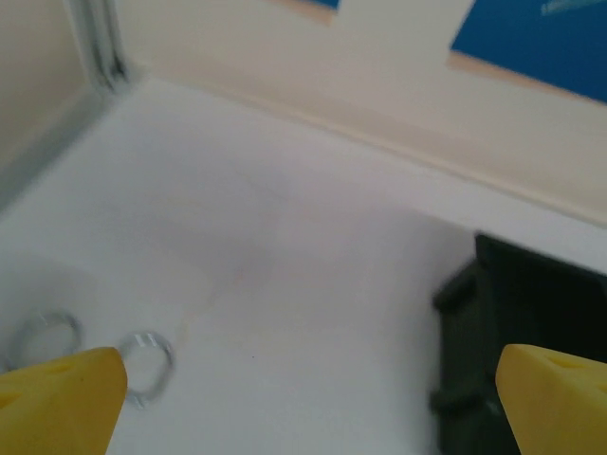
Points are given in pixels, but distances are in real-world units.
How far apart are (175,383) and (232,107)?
0.322 m

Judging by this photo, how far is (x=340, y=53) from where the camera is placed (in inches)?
16.42

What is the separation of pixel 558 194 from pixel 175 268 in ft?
1.573

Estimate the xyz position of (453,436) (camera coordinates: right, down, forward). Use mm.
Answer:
(105, 147, 258)

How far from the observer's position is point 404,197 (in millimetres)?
426

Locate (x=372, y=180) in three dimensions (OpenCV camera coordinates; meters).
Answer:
(0.079, -0.054, 0.432)

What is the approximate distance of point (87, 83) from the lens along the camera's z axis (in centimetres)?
45.3

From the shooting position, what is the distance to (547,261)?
309mm

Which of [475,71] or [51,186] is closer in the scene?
[51,186]

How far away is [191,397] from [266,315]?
83 millimetres

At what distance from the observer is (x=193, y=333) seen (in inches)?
11.25

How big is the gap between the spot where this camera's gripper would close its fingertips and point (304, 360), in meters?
0.210

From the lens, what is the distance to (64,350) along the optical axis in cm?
25.7

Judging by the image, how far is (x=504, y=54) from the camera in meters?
0.380

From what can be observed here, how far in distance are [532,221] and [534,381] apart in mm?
439

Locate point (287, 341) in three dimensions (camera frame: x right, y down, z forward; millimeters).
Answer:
(-13, 92, 298)

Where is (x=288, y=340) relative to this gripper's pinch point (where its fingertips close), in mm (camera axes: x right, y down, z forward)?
(-14, 56, 205)

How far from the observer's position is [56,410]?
71mm

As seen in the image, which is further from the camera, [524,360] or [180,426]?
[180,426]

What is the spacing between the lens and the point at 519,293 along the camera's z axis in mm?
350

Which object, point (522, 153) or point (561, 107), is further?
point (522, 153)

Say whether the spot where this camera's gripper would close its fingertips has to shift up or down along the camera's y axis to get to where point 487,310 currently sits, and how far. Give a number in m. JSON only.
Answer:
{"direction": "down", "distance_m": 0.024}

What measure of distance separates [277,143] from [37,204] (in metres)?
0.243

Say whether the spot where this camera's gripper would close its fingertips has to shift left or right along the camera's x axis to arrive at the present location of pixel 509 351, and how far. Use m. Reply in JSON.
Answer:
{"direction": "right", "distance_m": 0.048}

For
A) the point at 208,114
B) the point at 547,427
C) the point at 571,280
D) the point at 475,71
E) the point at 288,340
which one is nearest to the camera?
the point at 547,427

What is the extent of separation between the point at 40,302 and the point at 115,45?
0.348 meters

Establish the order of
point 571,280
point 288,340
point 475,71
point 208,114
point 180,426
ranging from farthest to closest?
point 208,114, point 475,71, point 571,280, point 288,340, point 180,426
